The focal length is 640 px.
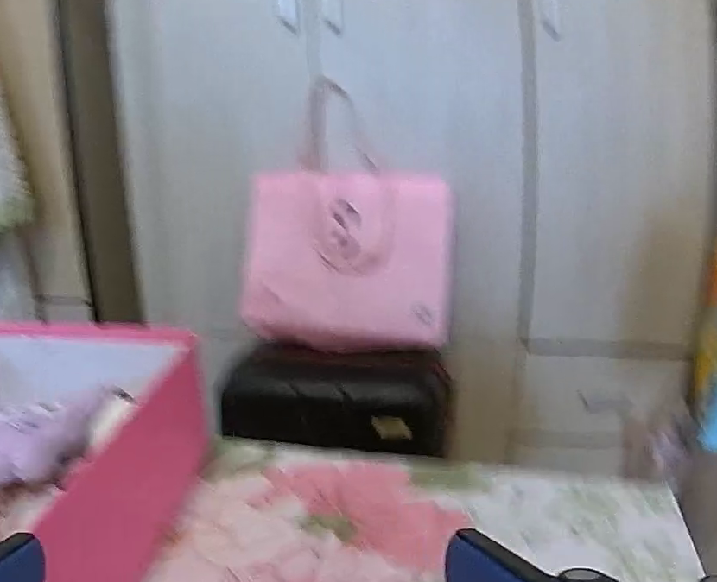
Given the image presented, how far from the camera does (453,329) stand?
3.702ft

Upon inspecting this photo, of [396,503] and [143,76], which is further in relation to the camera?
[143,76]

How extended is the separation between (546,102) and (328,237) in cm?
42.7

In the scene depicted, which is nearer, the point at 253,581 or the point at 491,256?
the point at 253,581

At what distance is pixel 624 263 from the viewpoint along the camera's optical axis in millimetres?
1067

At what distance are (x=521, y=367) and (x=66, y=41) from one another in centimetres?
91.9

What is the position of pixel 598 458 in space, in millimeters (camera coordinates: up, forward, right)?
(-307, 1178, 479)

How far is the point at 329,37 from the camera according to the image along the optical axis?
1.004 m

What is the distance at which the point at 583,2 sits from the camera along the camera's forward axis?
3.119 ft

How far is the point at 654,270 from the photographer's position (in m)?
1.066

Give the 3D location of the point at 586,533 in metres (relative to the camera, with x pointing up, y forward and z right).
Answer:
(-0.163, 0.417, 0.168)

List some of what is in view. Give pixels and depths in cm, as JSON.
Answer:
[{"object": "pink box", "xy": [113, 499], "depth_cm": 32.2}, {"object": "dark case", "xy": [338, 398], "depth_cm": 93.5}, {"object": "purple plush", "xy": [35, 439], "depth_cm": 34.7}]

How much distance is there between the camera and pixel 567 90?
3.268 ft

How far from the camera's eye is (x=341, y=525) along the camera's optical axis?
0.421 metres

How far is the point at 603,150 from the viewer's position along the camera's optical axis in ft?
3.338

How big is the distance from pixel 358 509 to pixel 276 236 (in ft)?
2.063

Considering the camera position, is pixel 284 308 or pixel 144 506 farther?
pixel 284 308

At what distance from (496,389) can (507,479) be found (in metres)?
0.684
